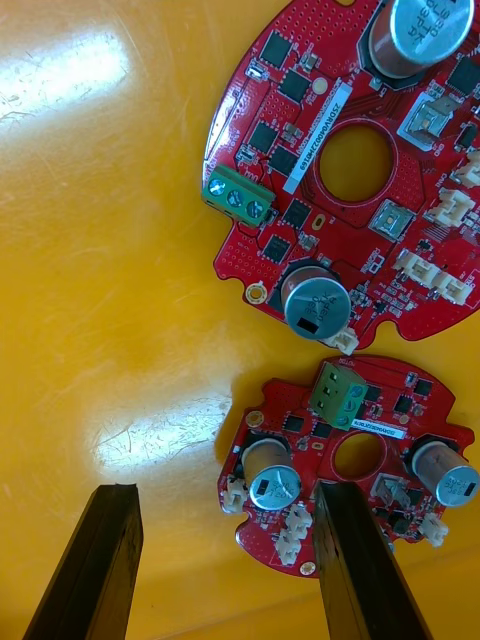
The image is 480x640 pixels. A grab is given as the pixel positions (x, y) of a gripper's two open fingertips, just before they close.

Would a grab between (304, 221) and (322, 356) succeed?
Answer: Yes

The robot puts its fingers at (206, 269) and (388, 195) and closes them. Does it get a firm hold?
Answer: No

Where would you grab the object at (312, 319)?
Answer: [[247, 326], [375, 260]]

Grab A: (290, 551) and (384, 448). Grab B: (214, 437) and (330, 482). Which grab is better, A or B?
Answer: B

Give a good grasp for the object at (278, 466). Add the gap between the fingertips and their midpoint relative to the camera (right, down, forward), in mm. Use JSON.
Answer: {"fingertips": [[208, 467], [332, 461]], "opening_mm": 40, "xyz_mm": [13, 49, 126]}

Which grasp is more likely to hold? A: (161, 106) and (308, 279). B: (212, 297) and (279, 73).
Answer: B

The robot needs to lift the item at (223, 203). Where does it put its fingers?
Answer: [[216, 254], [261, 127]]

